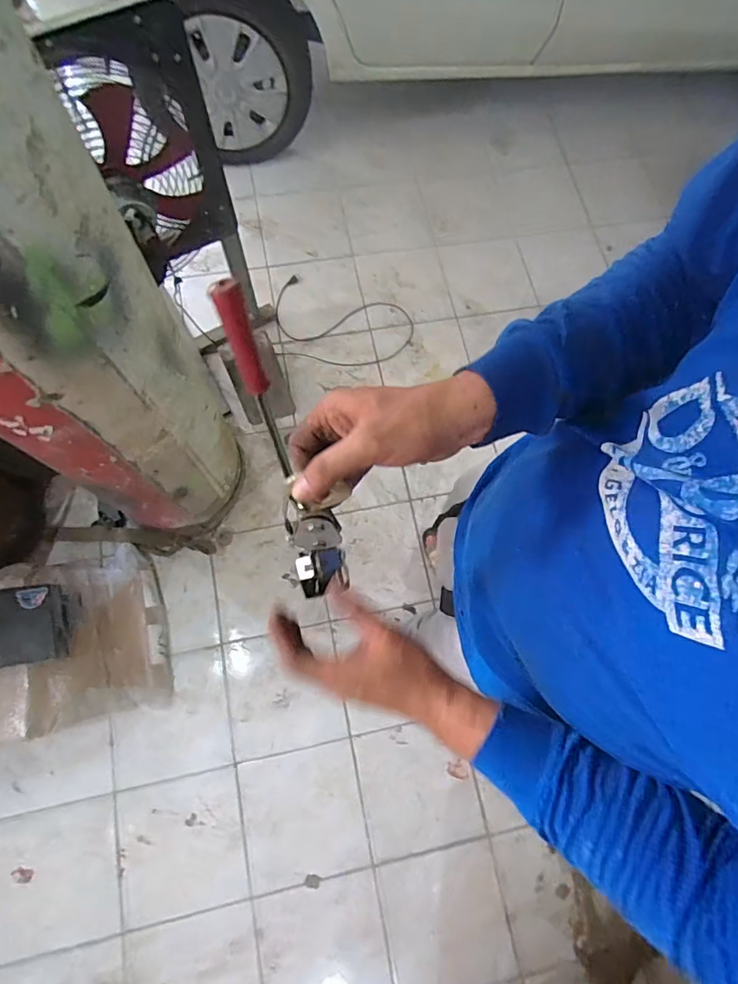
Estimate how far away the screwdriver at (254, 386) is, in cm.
46.8
